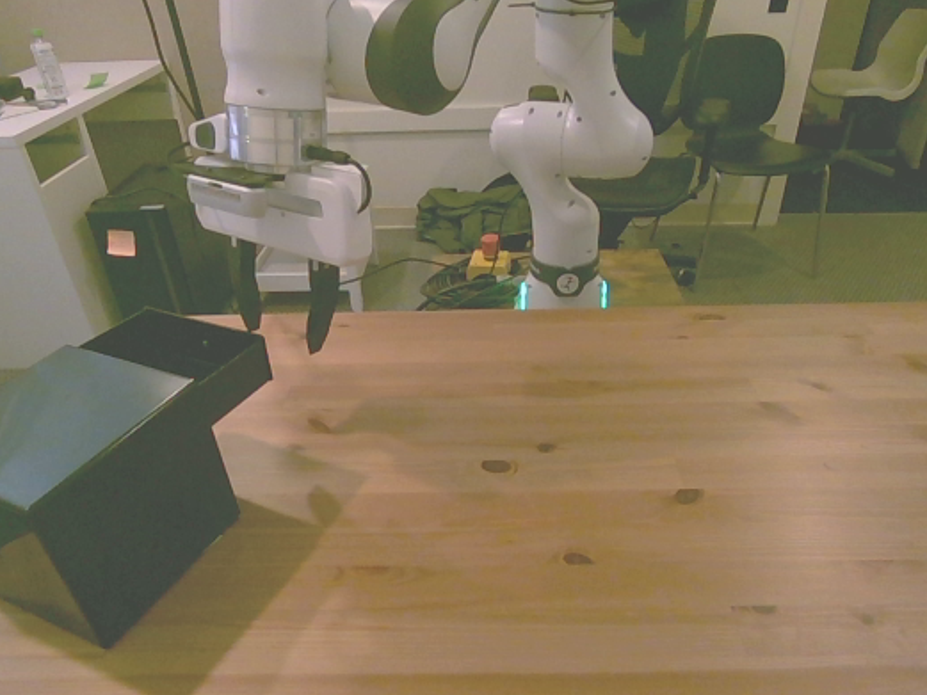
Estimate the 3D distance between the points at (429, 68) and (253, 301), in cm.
28.8
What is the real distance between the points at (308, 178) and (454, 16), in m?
0.183
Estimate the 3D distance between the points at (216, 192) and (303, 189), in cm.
11.3
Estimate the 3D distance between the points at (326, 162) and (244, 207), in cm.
10.1
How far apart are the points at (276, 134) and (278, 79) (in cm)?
4.3
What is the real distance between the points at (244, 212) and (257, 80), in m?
0.126
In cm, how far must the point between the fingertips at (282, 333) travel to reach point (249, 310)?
4.3
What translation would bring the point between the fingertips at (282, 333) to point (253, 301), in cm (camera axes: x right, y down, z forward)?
-3.1, -3.3, 1.0
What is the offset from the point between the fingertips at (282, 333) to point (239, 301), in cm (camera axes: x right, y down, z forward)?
-4.4, -3.2, 0.3
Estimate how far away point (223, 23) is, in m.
0.560
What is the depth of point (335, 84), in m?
0.634
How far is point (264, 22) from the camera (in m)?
0.545
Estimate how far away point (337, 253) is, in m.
0.601
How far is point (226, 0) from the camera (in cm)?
54.9
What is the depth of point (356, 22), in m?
0.590
